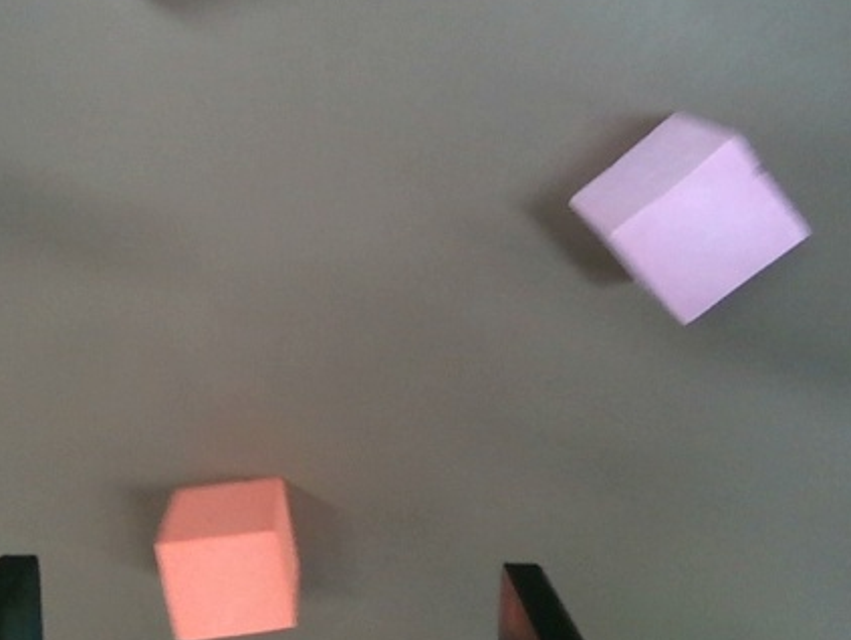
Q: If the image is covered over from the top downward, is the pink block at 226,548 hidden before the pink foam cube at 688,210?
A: no
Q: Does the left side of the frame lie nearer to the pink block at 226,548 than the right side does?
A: yes
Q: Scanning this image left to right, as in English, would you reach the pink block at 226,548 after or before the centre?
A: before
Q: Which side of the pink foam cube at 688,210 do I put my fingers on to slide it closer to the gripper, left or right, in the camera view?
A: right
